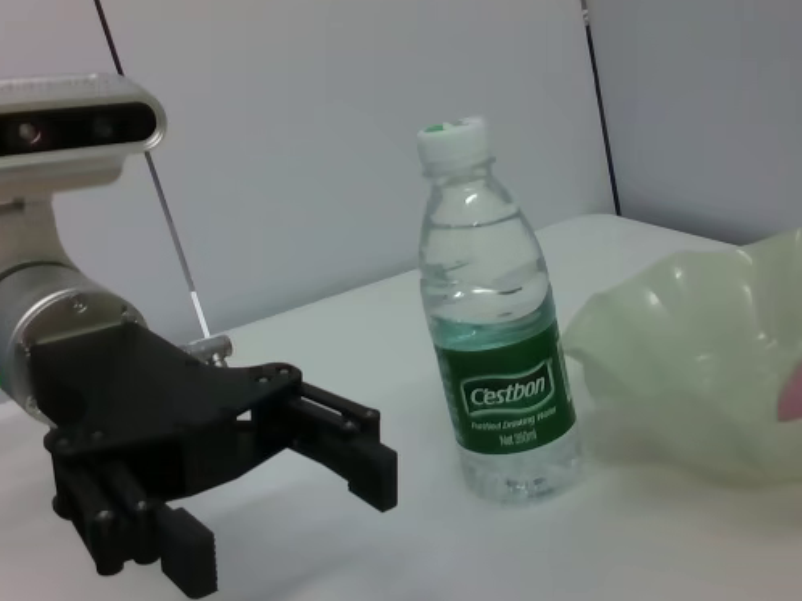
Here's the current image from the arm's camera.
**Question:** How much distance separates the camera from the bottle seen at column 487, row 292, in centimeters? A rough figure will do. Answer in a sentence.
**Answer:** From the lens, the bottle seen at column 487, row 292 is about 43 cm away.

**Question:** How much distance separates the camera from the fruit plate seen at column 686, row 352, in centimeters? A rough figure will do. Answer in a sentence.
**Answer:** From the lens, the fruit plate seen at column 686, row 352 is about 54 cm away.

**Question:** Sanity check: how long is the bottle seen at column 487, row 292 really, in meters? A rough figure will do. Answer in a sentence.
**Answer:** Along its longest axis, the bottle seen at column 487, row 292 measures 0.18 m.

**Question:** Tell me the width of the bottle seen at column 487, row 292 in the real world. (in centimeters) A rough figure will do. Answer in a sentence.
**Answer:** To fit around the bottle seen at column 487, row 292, the fingers should spread 6 cm.

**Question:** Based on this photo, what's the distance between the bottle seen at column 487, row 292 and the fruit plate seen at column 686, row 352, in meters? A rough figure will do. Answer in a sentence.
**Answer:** The distance of the bottle seen at column 487, row 292 from the fruit plate seen at column 686, row 352 is about 0.17 m.

